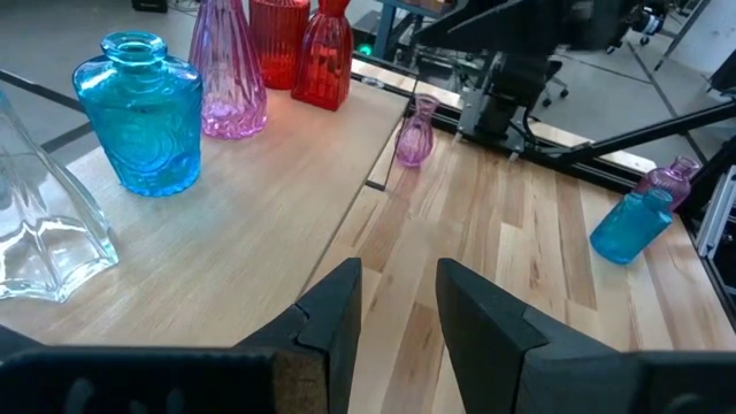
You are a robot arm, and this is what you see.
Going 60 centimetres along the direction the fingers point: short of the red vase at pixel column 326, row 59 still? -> No
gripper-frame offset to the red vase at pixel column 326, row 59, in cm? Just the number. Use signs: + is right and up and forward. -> -5, 7, 30
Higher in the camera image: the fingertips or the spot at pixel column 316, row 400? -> The fingertips
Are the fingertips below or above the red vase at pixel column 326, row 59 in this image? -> Below
